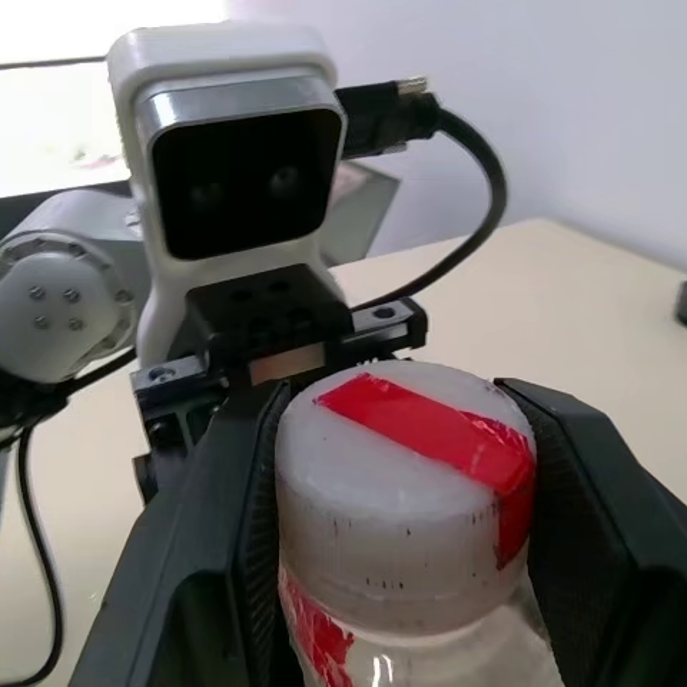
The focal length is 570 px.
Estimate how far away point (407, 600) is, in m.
0.07
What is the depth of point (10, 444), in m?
0.25
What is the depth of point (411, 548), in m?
0.07
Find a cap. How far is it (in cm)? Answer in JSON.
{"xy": [405, 487], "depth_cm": 7.3}
